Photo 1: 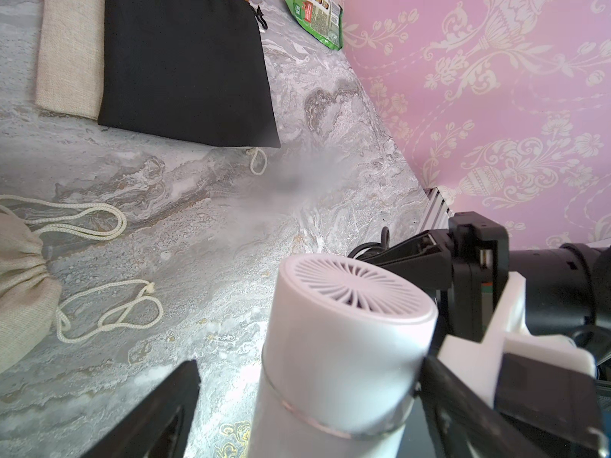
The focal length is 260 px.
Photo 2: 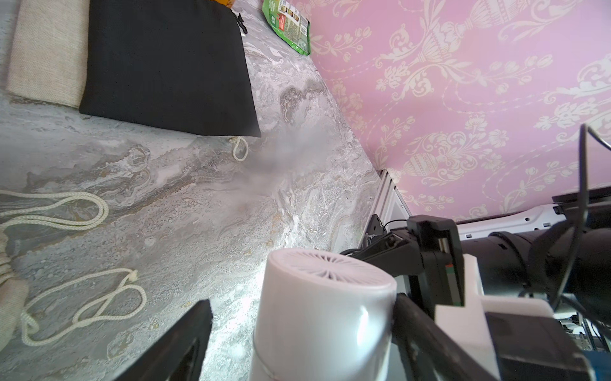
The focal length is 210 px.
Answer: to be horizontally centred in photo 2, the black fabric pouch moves right.
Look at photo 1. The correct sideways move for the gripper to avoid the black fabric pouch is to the right.
